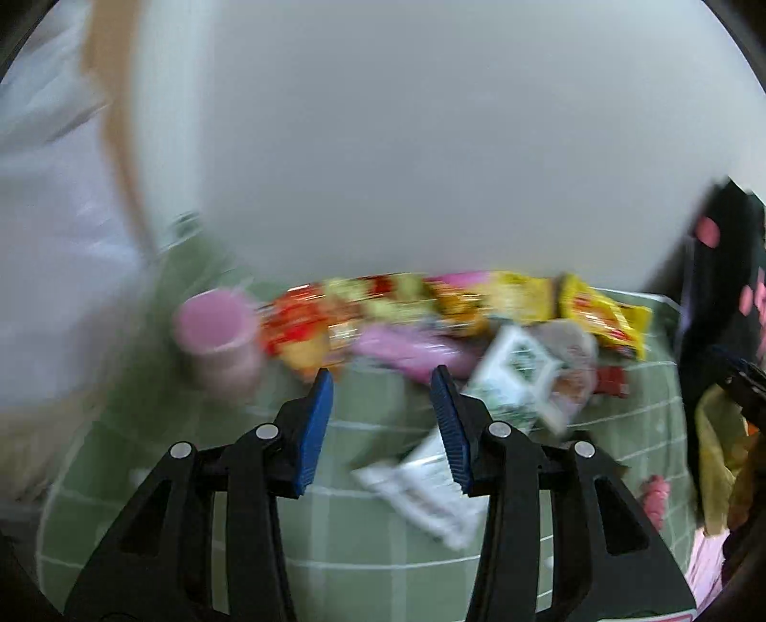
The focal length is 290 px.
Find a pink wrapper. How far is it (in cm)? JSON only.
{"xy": [411, 351], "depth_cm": 23.1}
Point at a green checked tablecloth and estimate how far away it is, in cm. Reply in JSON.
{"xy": [364, 536], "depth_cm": 14.5}
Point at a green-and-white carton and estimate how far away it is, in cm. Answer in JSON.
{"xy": [516, 378], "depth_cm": 20.2}
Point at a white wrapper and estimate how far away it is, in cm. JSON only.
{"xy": [426, 493], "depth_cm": 15.7}
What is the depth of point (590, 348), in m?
0.219
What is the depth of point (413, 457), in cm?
17.4
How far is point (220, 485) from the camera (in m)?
0.062
